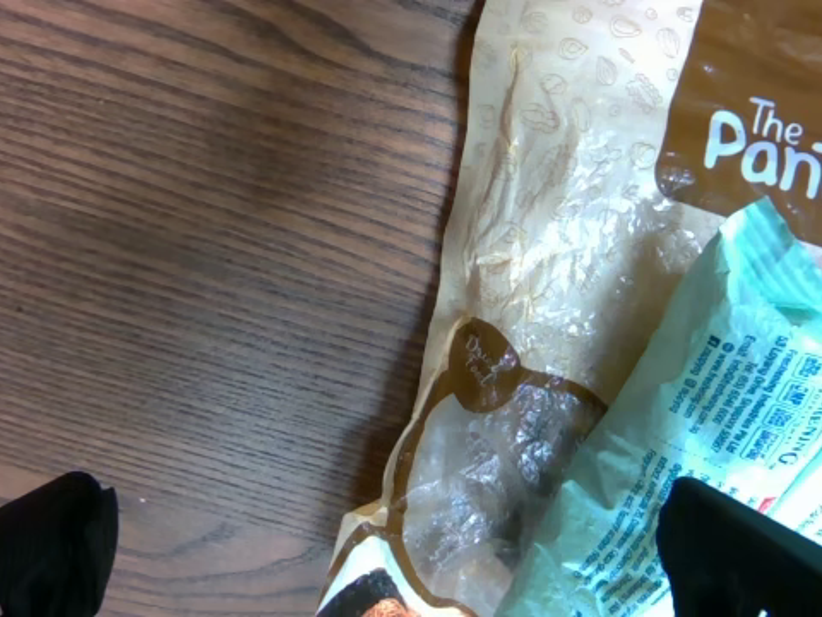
move to the teal packet in tool frame	right by 7 cm, up by 3 cm, forward by 1 cm
